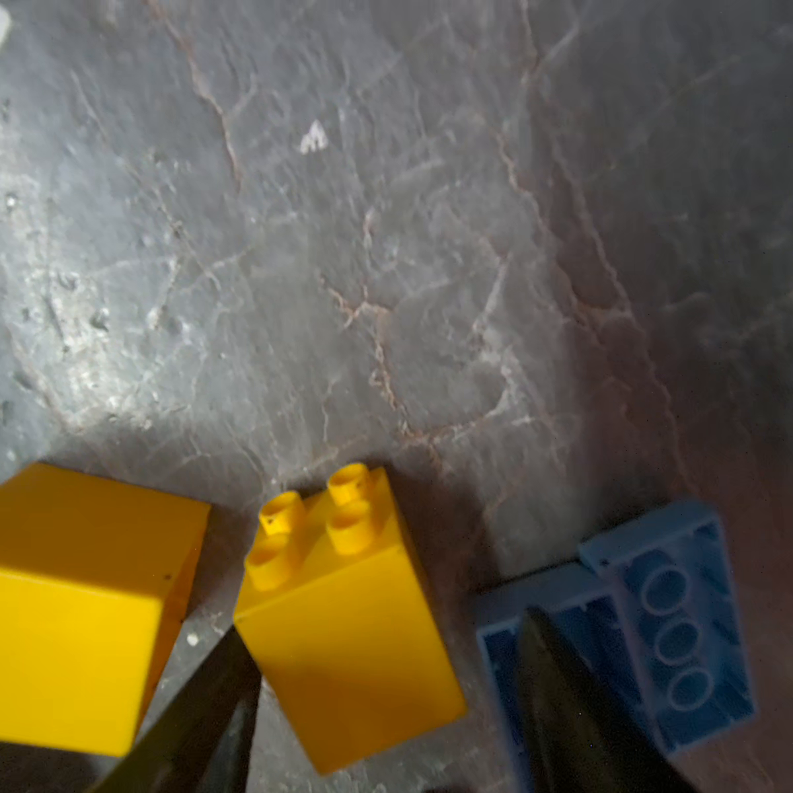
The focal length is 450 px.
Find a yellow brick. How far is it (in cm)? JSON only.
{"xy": [336, 626], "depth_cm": 7.9}
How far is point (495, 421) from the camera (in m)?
0.107
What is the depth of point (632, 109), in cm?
9.3
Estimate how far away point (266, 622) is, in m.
0.078
